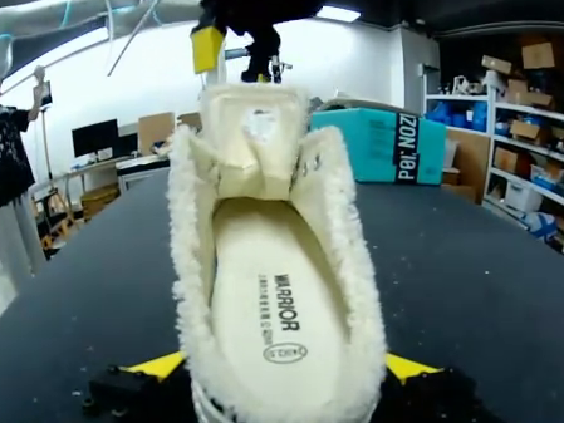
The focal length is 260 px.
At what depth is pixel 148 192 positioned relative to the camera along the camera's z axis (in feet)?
1.58

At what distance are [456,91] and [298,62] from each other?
2.09 meters

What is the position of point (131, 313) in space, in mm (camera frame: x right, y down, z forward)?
(-102, 64, 146)

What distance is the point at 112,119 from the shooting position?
8.329 feet

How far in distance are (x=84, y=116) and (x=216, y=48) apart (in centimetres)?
351.1

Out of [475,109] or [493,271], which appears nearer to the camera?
[493,271]

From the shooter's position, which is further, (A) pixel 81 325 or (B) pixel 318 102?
(B) pixel 318 102

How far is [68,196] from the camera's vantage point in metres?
2.38

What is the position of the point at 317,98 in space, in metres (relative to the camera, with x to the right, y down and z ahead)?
(0.445, -1.472, 3.167)

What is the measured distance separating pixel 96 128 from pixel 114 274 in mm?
3206

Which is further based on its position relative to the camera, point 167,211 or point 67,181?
point 67,181

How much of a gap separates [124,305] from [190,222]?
0.358 ft

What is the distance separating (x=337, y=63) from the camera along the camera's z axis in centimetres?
319.1

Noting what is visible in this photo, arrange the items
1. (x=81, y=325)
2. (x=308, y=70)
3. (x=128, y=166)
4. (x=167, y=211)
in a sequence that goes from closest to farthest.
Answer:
(x=81, y=325) < (x=167, y=211) < (x=128, y=166) < (x=308, y=70)

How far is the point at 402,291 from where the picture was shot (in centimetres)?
16.5

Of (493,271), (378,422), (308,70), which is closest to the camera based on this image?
(378,422)

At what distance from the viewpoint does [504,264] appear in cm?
19.6

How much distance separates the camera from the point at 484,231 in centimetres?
27.9

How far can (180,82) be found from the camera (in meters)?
2.75

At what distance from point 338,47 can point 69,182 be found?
13.023 feet

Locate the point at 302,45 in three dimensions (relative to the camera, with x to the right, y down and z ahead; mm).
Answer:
(263, -2235, 3011)

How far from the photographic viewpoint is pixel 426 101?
3176 millimetres

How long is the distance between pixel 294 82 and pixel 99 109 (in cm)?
247.2
